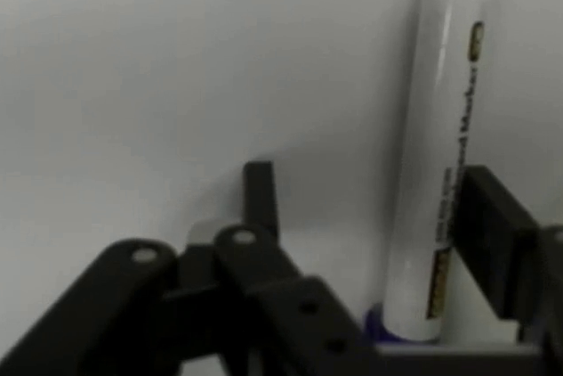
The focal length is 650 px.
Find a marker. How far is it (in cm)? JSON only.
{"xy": [451, 8], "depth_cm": 15.0}
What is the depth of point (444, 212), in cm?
16.2
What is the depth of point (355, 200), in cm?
17.6
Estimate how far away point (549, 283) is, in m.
0.104
